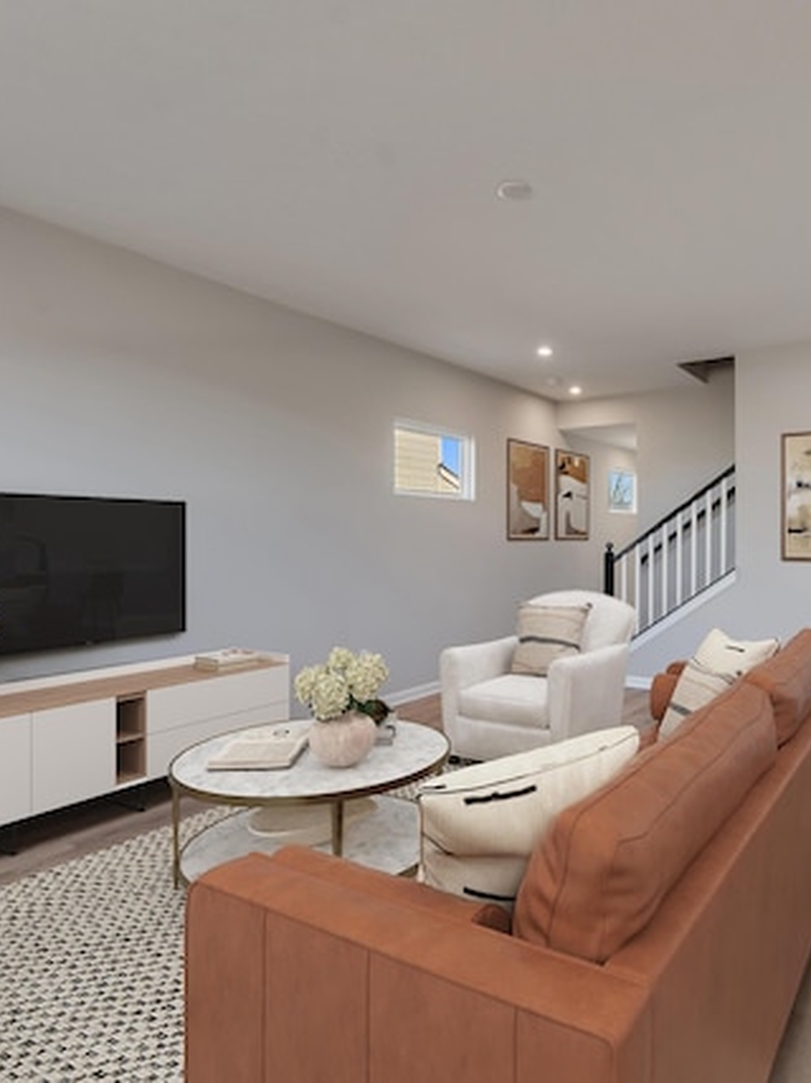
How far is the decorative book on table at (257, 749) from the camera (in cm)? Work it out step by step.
Opposite edges: (210, 756), (307, 745)
Actual size ~ 35.5 cm
Apparent size = sqrt((307 - 210)**2 + (756 - 745)**2) = 98 px
Focal length ~ 720 px
Depth = focal length * actual size / apparent size = 720 * 35.5 / 98 = 260.8 cm
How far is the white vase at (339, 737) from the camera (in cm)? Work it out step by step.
Opposite edges: (308, 740), (377, 740)
Actual size ~ 24.0 cm
Apparent size = 377 - 308 = 69 px
Depth = focal length * actual size / apparent size = 720 * 24.0 / 69 = 250.4 cm
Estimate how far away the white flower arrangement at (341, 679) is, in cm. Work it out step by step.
Opposite edges: (294, 680), (387, 680)
Actual size ~ 33.5 cm
Apparent size = 387 - 294 = 93 px
Depth = focal length * actual size / apparent size = 720 * 33.5 / 93 = 259.4 cm
